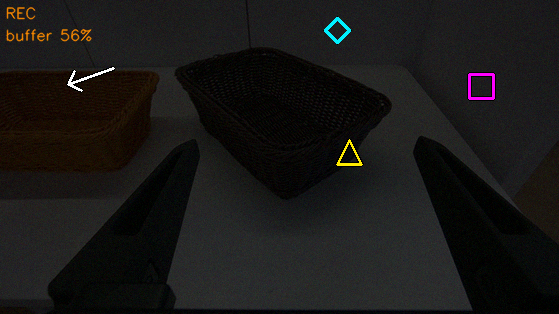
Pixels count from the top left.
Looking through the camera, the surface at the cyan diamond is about 648 millimetres away.
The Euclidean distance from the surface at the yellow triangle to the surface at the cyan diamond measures 399 millimetres.
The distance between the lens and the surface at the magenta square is 442 millimetres.
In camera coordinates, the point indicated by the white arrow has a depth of 488 millimetres.
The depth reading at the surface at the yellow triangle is 375 millimetres.
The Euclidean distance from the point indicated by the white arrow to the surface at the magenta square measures 689 millimetres.
